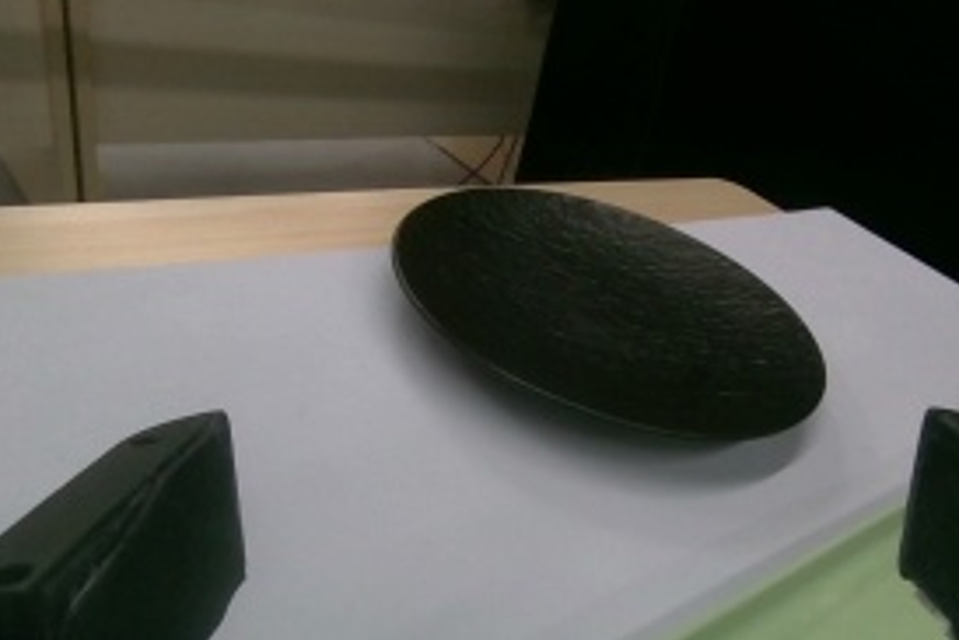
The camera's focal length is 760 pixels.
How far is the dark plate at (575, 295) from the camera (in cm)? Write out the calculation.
Actual size: about 20.5 cm
Opposite edges: (396, 231), (822, 391)
Size in pixels = sqrt((822 - 396)^2 + (391 - 231)^2) = 455 px
Distance = focal length * actual size / size in pixels = 760 * 20.5 / 455 = 34.2 cm
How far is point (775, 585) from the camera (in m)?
0.242
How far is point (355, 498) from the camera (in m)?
0.245
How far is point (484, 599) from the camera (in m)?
0.226
